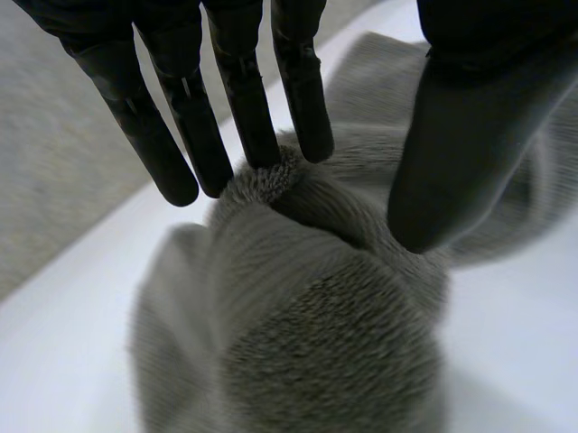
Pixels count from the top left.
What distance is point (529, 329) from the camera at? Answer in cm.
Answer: around 25.5 cm
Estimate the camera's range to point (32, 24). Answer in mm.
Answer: around 516 mm
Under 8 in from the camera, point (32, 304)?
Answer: nope
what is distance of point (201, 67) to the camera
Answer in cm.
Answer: around 67.2 cm
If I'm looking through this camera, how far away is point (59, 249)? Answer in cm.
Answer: around 58.4 cm
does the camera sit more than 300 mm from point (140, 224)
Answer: yep
